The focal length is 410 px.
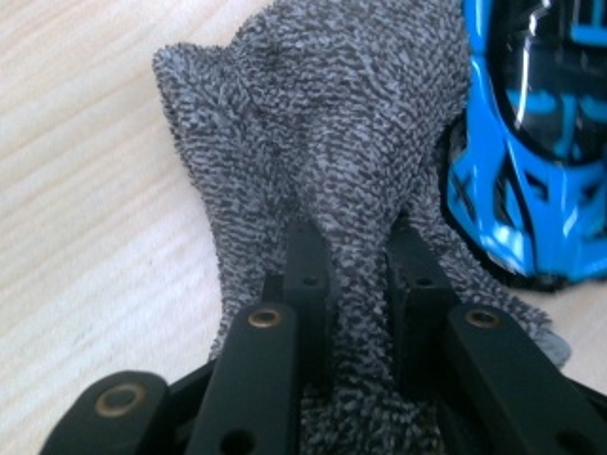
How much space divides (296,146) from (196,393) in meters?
0.06

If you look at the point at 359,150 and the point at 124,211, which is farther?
the point at 124,211

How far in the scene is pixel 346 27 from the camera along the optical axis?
0.293 ft

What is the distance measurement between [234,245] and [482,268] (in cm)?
5.9

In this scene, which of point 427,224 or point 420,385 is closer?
point 420,385

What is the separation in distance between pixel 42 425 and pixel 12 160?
0.08 meters

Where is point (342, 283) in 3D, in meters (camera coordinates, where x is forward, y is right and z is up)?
(0.080, 0.008, -0.011)

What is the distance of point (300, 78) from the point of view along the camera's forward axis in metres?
0.09

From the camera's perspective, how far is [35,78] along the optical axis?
141 millimetres

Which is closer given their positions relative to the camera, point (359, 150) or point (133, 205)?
point (359, 150)

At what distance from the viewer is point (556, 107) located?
0.11 m

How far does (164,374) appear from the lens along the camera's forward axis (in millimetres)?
120

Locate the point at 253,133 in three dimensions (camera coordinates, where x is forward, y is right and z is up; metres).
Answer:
(0.097, -0.012, 0.022)

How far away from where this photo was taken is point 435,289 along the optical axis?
71 mm

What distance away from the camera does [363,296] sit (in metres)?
0.08

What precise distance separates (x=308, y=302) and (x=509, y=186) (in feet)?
0.23

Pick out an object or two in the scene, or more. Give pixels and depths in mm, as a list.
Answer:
- grey fuzzy cloth (327, 122): 87 mm

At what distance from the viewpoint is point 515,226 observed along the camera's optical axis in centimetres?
11.1
